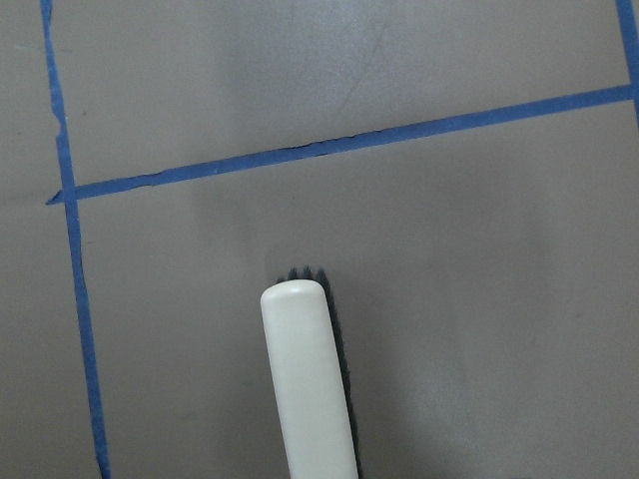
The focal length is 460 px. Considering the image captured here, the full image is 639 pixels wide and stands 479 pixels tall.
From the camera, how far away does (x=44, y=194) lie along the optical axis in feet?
1.13

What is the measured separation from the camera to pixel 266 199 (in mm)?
325

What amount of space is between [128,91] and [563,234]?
1.050ft

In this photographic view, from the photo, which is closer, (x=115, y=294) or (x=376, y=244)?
(x=376, y=244)

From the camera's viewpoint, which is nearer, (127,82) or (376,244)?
(376,244)

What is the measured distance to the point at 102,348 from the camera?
13.27 inches

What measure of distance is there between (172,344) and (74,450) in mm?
109

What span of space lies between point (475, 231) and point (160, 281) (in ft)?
0.73

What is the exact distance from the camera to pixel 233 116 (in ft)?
1.08

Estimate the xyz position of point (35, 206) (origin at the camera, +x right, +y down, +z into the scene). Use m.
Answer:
(-0.213, -0.024, 0.345)

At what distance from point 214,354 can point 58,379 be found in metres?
0.12

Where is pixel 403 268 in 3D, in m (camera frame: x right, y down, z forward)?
(0.056, 0.021, 0.313)

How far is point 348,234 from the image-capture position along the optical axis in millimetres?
318

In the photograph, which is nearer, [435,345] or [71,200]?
[435,345]

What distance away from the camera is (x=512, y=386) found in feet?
1.00

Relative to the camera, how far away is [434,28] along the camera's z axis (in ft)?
1.03

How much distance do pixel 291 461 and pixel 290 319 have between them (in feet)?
0.27

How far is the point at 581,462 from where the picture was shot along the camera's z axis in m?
0.30

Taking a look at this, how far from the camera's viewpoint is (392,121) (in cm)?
31.6

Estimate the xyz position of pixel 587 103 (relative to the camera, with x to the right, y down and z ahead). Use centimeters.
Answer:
(17.5, -8.8, 30.2)

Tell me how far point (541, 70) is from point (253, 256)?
23.1cm
